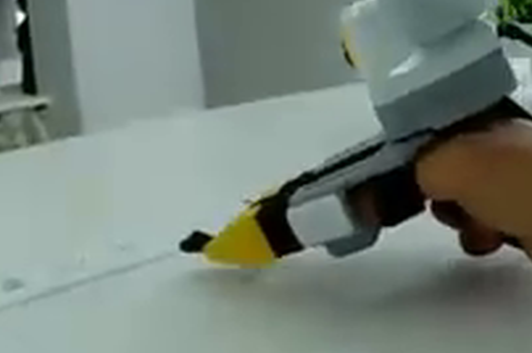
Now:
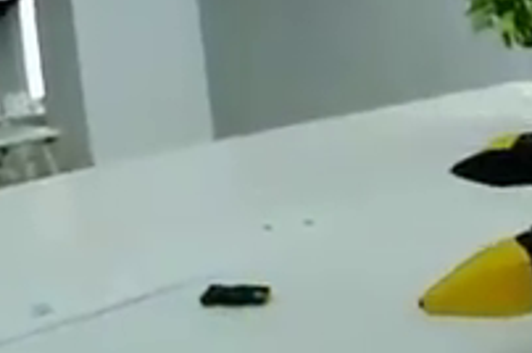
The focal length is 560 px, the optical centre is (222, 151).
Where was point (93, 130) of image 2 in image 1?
[83, 98]
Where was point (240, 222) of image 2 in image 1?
[227, 194]
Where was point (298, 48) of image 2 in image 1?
[292, 19]
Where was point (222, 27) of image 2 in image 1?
out of view
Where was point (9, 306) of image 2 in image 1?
out of view
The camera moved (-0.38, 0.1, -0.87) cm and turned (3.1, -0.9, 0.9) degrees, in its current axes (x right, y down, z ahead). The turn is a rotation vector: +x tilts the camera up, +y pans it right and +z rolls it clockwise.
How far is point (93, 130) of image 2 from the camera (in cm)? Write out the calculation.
In image 1: (83, 98)
Lens distortion: small
Without the rotation = (83, 98) rotated by (-3.1, 0.9, -0.9) degrees = (92, 131)
Parallax in x = 92 - 93 = -1 px, too small to triangulate
Depth by eye ≈ 250.0 cm
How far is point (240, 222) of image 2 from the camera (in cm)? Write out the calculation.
In image 1: (227, 194)
Lens distortion: small
Without the rotation = (227, 194) rotated by (-3.1, 0.9, -0.9) degrees = (237, 224)
Parallax in x = 237 - 240 = -3 px, too small to triangulate
Depth by eye ≈ 49.4 cm
